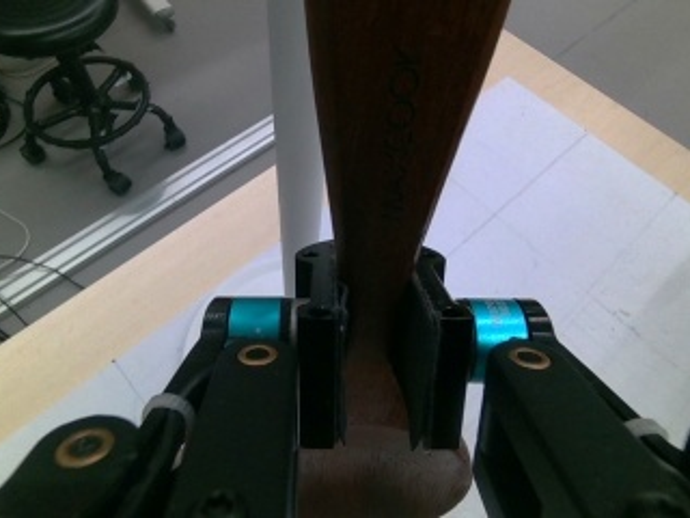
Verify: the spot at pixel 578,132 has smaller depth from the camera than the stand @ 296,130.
No
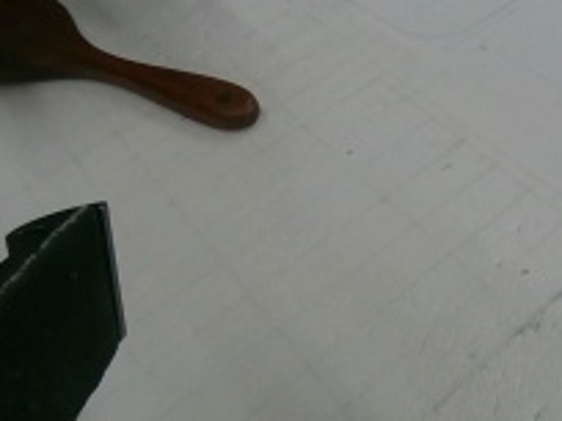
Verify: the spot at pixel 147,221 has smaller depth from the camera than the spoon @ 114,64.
Yes
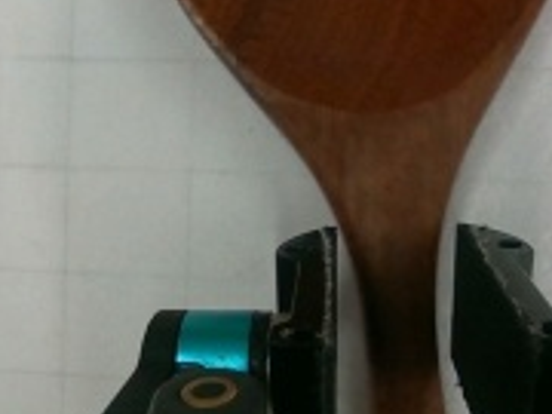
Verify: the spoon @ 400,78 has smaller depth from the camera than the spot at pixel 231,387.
No
